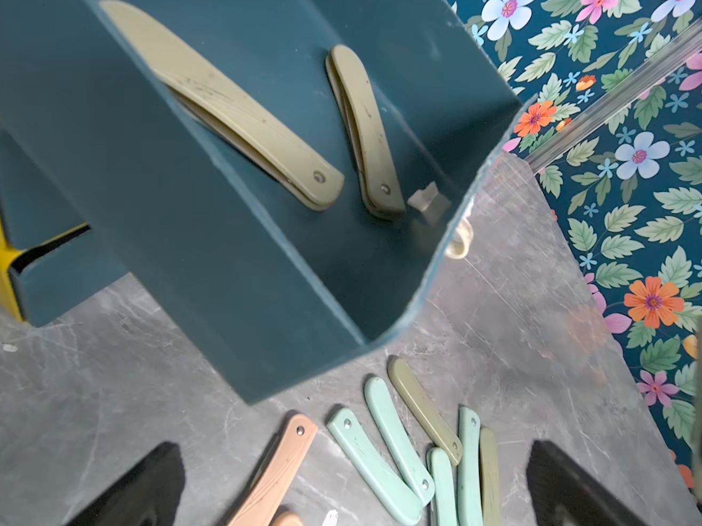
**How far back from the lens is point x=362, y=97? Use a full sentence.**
Looking through the camera, point x=362, y=97 is about 19.0 centimeters away.

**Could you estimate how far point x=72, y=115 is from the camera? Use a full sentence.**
From where the picture was taken, point x=72, y=115 is about 7.5 centimeters away.

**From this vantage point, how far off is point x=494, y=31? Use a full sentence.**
Point x=494, y=31 appears at a camera distance of 56.7 centimeters.

